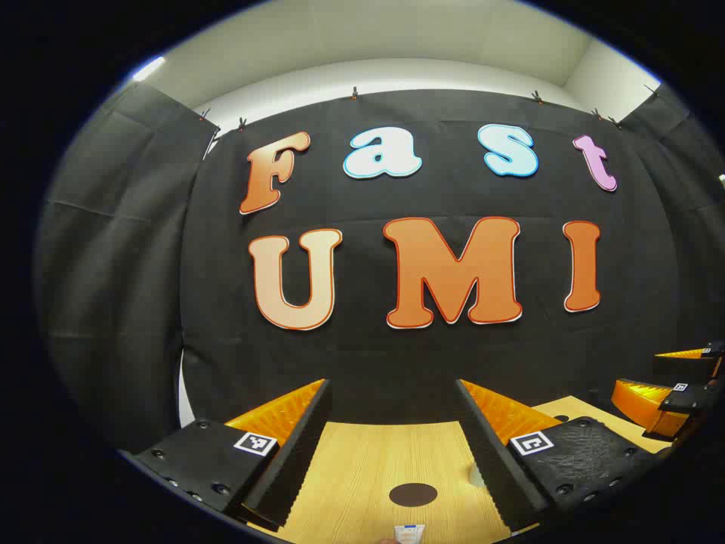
Q: Judge whether point (567,177) lies more than 1000 mm away from the camera.
A: no
Q: Point (580,305) — depth?
A: Somewhere near 423 mm.
Q: Camera-to-point (555,155) range?
A: Estimated at 449 mm.
Q: How far away from the viewer does point (498,112) sit?
A: Roughly 527 mm from the viewpoint.
Q: What's the distance to point (519,369) from the camera position?
A: Point (519,369) sits about 494 mm away.
Q: Q: distance between point (567,177) and point (530,248)?
A: Straight line: 280 mm.
Q: I need the actual distance from point (514,153) to point (555,155), not the on-screen one.
A: 134 mm
